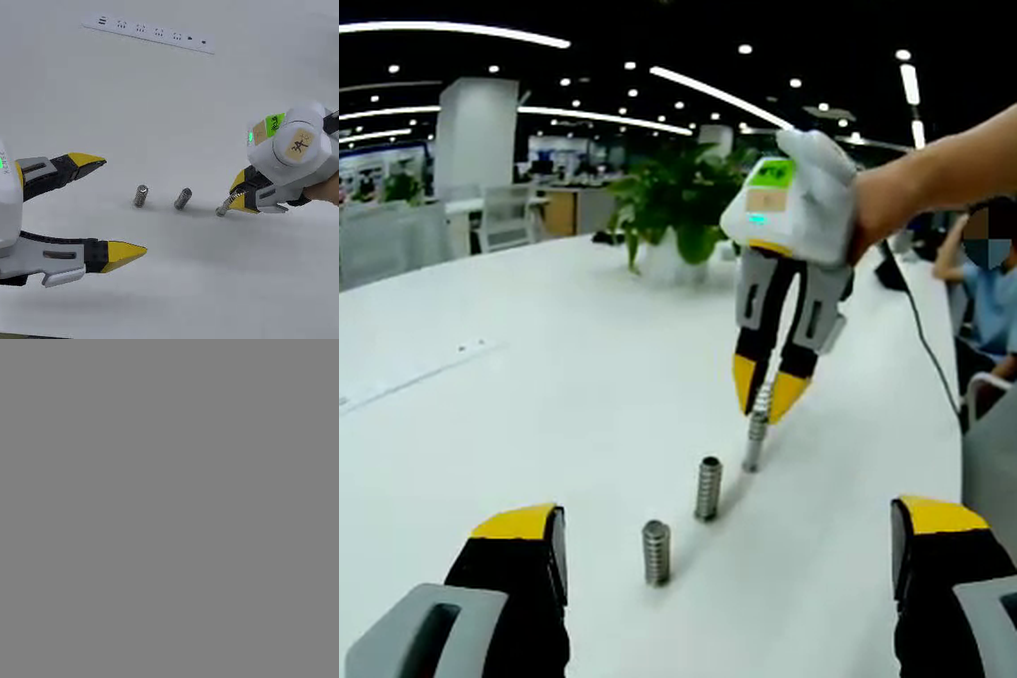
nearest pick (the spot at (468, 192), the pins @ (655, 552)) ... The pins @ (655, 552).
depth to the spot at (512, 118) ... 4722 mm.
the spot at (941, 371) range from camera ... 479 mm.
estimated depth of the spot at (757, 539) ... 243 mm.
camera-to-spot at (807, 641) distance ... 164 mm.
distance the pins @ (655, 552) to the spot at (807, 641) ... 111 mm.
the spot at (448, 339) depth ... 502 mm.
